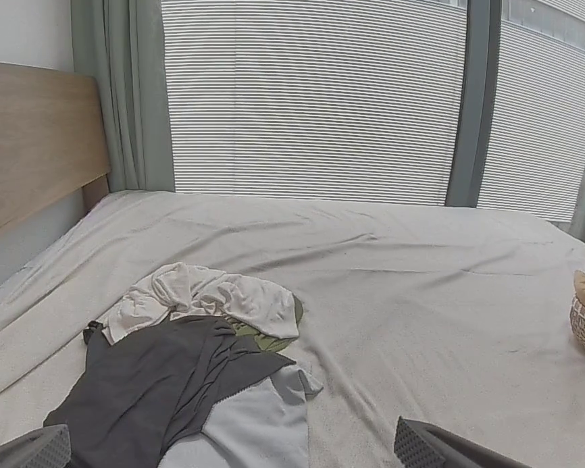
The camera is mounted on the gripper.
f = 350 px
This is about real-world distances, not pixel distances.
The point at (194,71) lies at a distance from the point at (83,350) of about 1.25 metres.
The point at (288,13) is at a depth of 1.34 metres.
The distance from the camera to the point at (1,325) is 0.45 metres.
